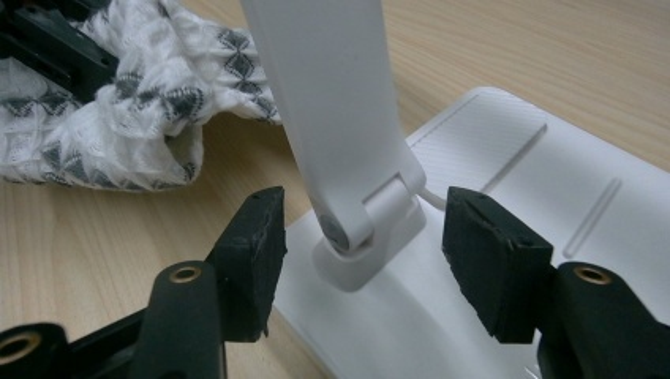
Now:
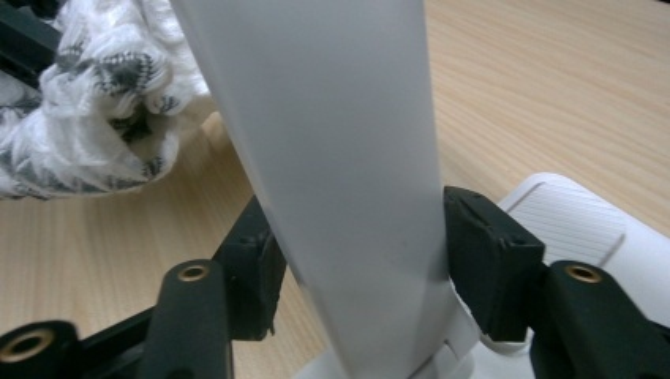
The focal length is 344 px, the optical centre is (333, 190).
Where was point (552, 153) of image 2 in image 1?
[489, 82]
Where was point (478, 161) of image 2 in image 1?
[425, 91]
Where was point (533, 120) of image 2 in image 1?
[473, 57]
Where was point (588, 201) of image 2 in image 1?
[516, 105]
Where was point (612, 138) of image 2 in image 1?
[539, 68]
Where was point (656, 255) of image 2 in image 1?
[568, 139]
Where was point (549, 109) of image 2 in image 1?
[487, 49]
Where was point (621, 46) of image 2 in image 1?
out of view
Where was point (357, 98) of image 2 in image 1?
out of view
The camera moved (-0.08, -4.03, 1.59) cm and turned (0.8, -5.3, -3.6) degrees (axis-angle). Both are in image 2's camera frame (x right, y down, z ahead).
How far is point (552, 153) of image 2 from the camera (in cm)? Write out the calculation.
Same point in image 1: (489, 82)
Lens distortion: small
Without the rotation = (489, 82) rotated by (-0.8, 5.3, 3.6) degrees = (535, 94)
Disparity in y = 94 - 153 = -59 px
Pixels from centre = 94 - 190 = -96 px
Depth = (focal length × move down - pixels from centre × move ahead) / disparity = (344 × (-4.03) - (-96) × 1.59) / (-59) = (-1386.32 - (-152.64)) / (-59) = -1233.68 / (-59) = 20.9 cm
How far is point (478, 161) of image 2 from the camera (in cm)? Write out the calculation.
Same point in image 1: (425, 91)
Lens distortion: small
Without the rotation = (425, 91) rotated by (-0.8, 5.3, 3.6) degrees = (466, 100)
Disparity in y = 100 - 161 = -61 px
Pixels from centre = 100 - 190 = -90 px
Depth = (focal length × move down - pixels from centre × move ahead) / disparity = (344 × (-4.03) - (-90) × 1.59) / (-61) = (-1386.32 - (-143.1)) / (-61) = -1243.22 / (-61) = 20.4 cm
